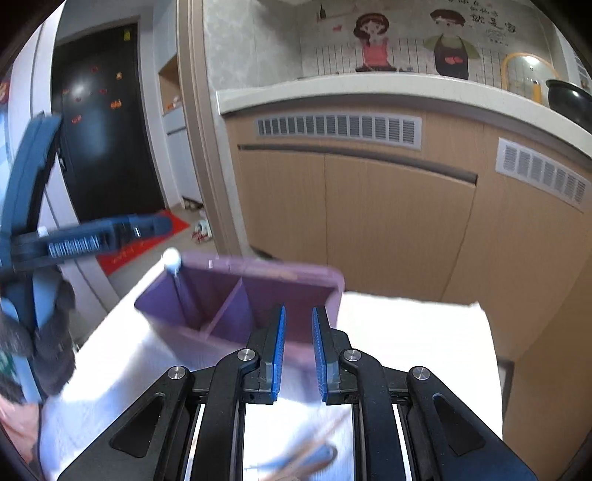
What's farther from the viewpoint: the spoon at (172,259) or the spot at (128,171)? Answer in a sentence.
In terms of distance to the camera, between the spoon at (172,259) and the spot at (128,171) the larger belongs to the spot at (128,171).

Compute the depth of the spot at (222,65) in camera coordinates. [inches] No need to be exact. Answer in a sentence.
From where the picture was taken, the spot at (222,65) is about 28 inches away.

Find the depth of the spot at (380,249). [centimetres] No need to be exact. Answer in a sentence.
Along the camera's viewing axis, the spot at (380,249) is 68 centimetres out.

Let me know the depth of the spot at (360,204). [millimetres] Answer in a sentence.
The spot at (360,204) sits 651 millimetres from the camera.

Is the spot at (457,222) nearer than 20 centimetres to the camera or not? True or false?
false

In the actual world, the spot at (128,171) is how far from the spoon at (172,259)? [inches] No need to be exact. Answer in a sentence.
In the real scene, the spot at (128,171) and the spoon at (172,259) are separated by 87 inches, point to point.

